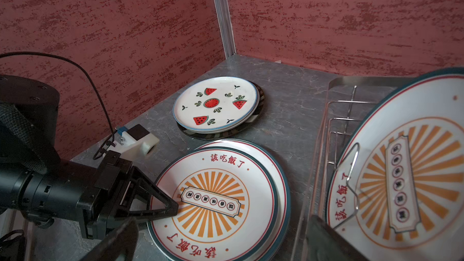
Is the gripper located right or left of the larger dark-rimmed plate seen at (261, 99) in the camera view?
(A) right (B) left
(B) left
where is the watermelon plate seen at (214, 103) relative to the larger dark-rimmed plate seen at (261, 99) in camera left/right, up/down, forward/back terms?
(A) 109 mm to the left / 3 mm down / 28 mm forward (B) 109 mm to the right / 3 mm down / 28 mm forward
(A) 109 mm to the left / 3 mm down / 28 mm forward
